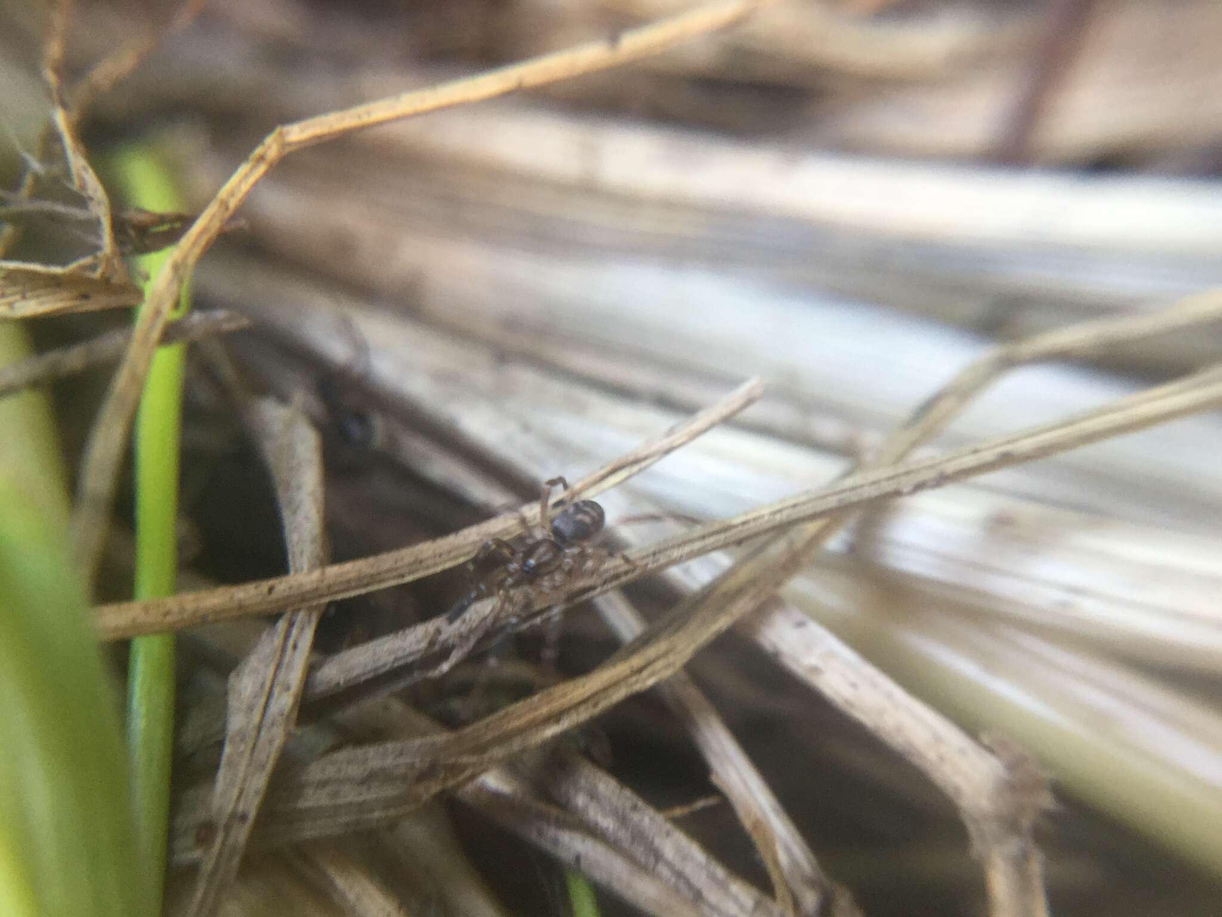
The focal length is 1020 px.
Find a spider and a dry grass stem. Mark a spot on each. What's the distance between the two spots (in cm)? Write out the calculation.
Spider: pixel (527, 565), depth ≈ 2.0 cm
Dry grass stem: pixel (410, 555), depth ≈ 1.9 cm
Offset across the image ≈ 0.2 cm
Depth offset = 2.0 - 1.9 = 0.1 cm
Distance = √(offset across the image² + depth offset²) = √(0.2² + 0.1²) = 0.2 cm
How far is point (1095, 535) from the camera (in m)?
0.02
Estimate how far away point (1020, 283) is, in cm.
2.8
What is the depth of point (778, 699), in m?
0.02
